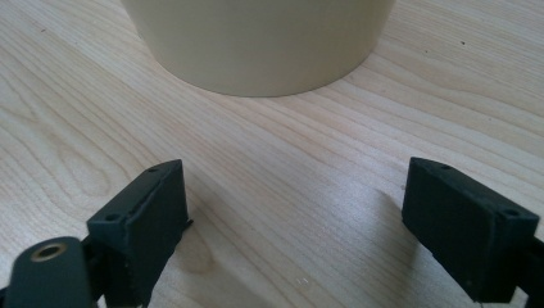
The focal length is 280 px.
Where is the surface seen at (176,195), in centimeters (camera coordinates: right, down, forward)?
(-2.6, 1.2, 7.8)

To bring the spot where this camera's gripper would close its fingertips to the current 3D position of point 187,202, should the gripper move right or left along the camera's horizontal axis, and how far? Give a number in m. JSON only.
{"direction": "left", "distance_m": 0.040}

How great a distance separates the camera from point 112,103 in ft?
0.414

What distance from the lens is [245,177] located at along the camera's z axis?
0.109m

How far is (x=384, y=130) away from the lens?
11.9 cm

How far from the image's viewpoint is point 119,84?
132mm

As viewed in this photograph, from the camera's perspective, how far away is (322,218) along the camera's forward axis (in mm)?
101

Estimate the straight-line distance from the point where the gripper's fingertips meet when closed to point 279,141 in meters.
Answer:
0.014

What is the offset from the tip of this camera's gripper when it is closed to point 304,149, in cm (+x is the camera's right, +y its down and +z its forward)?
(0.5, -0.8, 0.2)

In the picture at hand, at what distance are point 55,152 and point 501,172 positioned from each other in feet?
0.590

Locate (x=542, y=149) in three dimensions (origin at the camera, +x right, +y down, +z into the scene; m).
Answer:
(0.112, -0.002, 0.114)

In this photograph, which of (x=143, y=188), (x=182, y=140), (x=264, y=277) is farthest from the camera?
(x=182, y=140)

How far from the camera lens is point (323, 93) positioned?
0.129 meters

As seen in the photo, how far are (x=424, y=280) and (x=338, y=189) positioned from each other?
40 millimetres

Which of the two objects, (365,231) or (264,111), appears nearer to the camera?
(365,231)

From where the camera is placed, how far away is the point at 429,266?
3.66 inches

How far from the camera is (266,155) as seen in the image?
11.3 cm

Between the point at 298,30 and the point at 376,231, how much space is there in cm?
7.6

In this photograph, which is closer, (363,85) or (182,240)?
(182,240)

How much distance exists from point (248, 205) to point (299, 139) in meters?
0.035

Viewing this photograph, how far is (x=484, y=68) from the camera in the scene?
0.136 m

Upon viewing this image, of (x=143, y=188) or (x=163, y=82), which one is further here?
(x=163, y=82)

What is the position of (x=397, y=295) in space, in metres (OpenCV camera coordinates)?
(0.040, 0.046, 0.089)

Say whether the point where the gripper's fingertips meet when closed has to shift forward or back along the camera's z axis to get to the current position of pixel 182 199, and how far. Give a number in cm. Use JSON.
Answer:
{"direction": "back", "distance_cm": 2.8}

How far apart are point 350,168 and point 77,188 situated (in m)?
0.106

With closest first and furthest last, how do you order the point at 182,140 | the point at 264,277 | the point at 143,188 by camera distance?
the point at 143,188, the point at 264,277, the point at 182,140

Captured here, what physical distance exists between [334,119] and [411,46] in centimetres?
6.5
